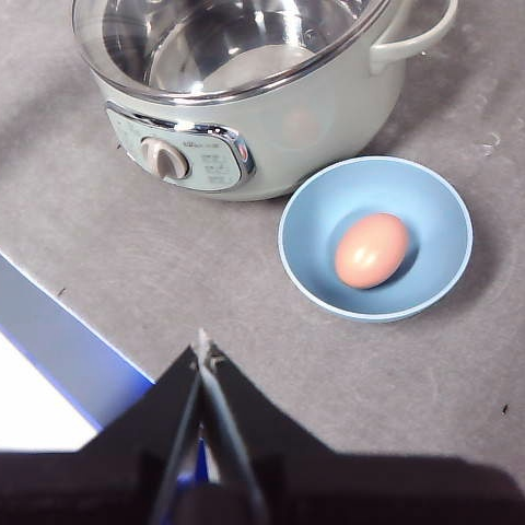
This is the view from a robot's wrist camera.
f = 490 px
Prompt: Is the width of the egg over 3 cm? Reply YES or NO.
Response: YES

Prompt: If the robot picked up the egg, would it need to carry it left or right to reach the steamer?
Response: left

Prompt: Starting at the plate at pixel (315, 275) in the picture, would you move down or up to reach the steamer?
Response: up

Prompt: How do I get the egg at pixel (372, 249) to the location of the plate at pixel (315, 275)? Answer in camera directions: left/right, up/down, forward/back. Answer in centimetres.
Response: 3.3 cm left, 1.8 cm down and 2.4 cm forward

